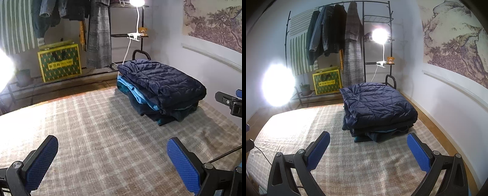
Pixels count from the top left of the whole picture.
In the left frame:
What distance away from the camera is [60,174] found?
0.277 meters

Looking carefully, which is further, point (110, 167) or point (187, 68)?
point (187, 68)

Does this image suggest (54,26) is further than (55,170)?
Yes

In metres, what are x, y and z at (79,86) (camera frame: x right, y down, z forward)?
(-0.447, -0.131, 1.384)

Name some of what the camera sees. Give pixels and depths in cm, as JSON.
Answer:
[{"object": "light blue garment", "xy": [136, 93], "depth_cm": 50.8}]

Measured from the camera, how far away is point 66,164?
1.015 feet

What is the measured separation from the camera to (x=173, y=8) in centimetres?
111.5

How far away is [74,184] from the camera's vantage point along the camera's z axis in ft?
0.846

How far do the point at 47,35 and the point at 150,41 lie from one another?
4.398 feet

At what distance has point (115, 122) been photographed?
1.549 feet

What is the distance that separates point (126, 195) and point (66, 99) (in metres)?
0.499

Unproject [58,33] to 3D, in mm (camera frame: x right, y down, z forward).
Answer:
(-559, -600, 992)

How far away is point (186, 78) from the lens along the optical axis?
0.524 m

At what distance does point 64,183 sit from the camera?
256 mm

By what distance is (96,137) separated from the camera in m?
0.404

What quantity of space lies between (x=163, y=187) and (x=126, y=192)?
0.092 meters

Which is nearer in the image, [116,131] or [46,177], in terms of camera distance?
[46,177]

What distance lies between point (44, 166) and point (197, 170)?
109mm
